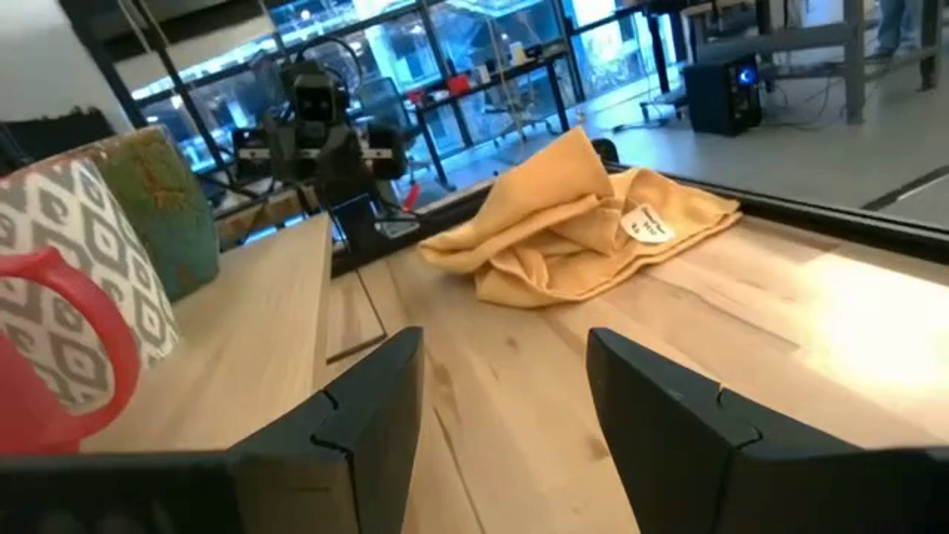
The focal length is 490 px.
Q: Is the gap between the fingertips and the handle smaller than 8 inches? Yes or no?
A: yes
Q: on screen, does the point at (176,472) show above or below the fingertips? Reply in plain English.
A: The point at (176,472) appears below the fingertips in the camera image.
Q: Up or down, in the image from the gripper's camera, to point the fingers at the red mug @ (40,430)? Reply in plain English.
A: Down, as the camera sees it.
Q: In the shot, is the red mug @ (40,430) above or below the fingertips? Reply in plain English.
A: In the shot, the red mug @ (40,430) is below the fingertips.
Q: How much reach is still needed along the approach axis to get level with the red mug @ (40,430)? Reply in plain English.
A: 0.8 inches.
